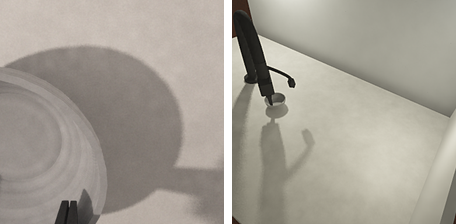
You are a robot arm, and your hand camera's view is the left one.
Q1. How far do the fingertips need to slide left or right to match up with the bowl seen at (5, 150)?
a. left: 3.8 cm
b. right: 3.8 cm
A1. a

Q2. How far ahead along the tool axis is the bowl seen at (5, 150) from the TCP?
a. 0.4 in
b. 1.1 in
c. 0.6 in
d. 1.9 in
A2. b

